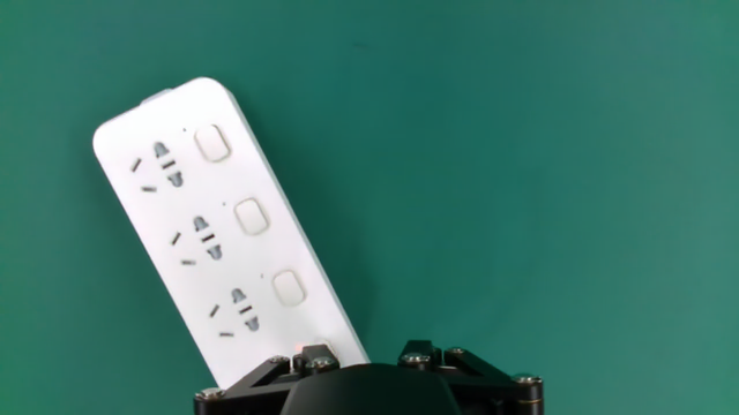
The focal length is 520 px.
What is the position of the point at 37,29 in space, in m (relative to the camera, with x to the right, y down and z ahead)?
(-0.185, -0.102, 0.287)

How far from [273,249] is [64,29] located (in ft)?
0.555

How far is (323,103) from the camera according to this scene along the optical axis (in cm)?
29.8

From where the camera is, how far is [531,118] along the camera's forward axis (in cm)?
30.5

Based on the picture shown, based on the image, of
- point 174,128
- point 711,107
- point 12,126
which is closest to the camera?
point 174,128

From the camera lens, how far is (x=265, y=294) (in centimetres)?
27.4

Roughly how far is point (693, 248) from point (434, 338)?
165 millimetres

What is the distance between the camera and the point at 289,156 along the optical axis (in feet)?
0.977

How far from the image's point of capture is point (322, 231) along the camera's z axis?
0.988 feet

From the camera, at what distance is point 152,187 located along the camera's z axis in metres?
0.267

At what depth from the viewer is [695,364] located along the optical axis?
0.317 m

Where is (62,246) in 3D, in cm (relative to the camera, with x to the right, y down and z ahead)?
(-17.4, 1.7, 29.3)

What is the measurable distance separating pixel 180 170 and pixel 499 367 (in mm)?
212

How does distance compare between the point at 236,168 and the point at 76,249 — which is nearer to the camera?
the point at 236,168

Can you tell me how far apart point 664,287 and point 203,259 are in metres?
0.267

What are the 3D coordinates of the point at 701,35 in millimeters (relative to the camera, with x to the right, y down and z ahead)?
(194, -107, 309)

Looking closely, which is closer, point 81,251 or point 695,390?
point 81,251

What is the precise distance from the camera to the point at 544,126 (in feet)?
1.003

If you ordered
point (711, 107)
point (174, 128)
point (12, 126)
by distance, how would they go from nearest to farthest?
point (174, 128)
point (12, 126)
point (711, 107)

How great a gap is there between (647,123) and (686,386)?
16.1 centimetres

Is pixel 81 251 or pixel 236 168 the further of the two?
pixel 81 251

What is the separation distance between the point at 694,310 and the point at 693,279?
0.019m

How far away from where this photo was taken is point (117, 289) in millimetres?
295
